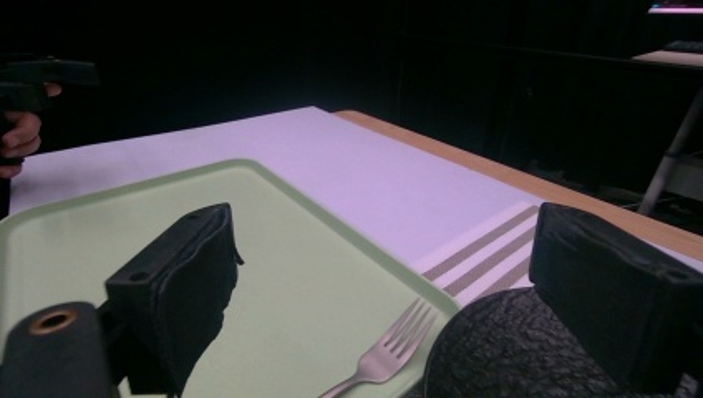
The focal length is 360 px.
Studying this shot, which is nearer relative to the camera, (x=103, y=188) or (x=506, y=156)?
(x=103, y=188)

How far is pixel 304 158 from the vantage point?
1.727 feet

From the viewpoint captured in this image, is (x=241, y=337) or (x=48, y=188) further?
(x=48, y=188)

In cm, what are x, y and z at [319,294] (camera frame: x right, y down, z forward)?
(-2.5, 7.6, 28.5)

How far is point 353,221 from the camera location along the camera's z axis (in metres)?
0.384

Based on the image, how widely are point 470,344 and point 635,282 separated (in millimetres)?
183

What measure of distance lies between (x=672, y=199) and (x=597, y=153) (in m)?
0.345

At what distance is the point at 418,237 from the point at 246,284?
0.169m

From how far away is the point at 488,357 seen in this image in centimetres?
22.2

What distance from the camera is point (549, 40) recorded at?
1.689 meters

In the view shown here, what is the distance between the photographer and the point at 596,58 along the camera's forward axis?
1.021 metres

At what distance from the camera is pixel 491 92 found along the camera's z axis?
1563 millimetres

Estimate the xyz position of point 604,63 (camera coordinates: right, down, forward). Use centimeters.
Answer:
(71.4, -38.0, 100.7)

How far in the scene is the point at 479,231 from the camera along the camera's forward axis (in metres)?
0.372

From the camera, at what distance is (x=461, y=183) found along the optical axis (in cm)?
47.0

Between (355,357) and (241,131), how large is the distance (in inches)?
19.27

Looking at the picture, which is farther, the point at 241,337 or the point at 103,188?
the point at 103,188

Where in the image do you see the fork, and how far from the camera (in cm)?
(390, 352), 23.8 cm
